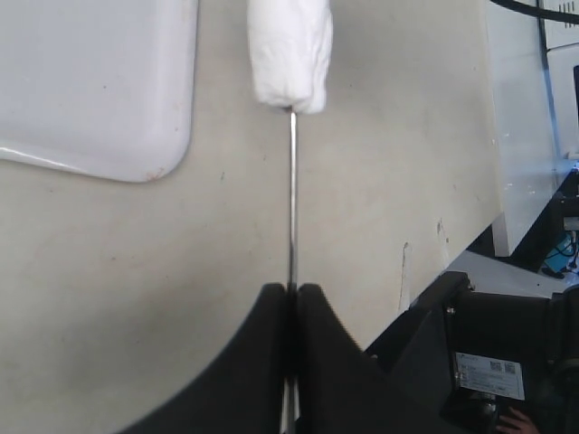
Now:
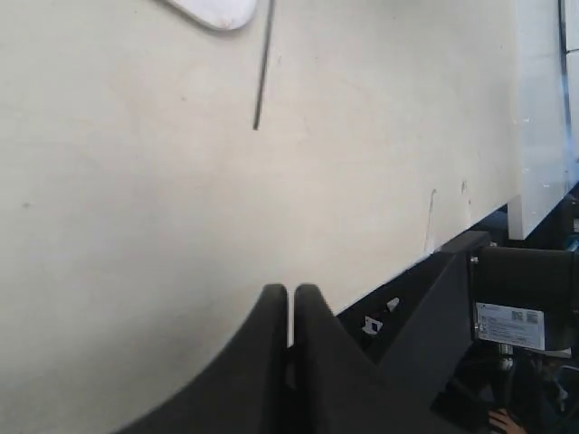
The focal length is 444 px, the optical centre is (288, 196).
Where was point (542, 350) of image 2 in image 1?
[522, 400]
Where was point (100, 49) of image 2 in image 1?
[14, 244]
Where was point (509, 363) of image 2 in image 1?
[492, 407]
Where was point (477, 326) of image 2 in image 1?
[457, 375]
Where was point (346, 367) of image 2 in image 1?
on the gripper
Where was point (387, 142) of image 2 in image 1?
[350, 214]
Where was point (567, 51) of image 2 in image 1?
[548, 48]
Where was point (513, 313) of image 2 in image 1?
[491, 363]
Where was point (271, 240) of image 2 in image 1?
hidden
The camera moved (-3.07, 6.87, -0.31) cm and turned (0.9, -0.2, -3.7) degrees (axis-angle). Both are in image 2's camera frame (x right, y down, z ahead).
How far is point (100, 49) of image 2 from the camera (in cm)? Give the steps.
In image 1: (14, 244)
Lens distortion: small
Corrected for the turn = (14, 244) rotated by (-0.9, 0.2, 3.7) degrees = (13, 233)
Disparity in y = 233 - 49 = 184 px
Pixels from centre = 233 - 196 = 37 px
Depth = (focal length * move down - pixels from centre * move ahead) / disparity = (444 * 6.87 - 37 * (-0.31)) / 184 = (3050.28 - (-11.47)) / 184 = 3061.75 / 184 = 16.6 cm
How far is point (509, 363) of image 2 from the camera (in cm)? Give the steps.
In image 1: (492, 407)
Lens distortion: small
Corrected for the turn = (492, 407) rotated by (-0.9, 0.2, 3.7) degrees = (481, 429)
Disparity in y = 429 - 363 = 66 px
Pixels from centre = 429 - 196 = 233 px
Depth = (focal length * move down - pixels from centre * move ahead) / disparity = (444 * 6.87 - 233 * (-0.31)) / 66 = (3050.28 - (-72.23)) / 66 = 3122.51 / 66 = 47.3 cm
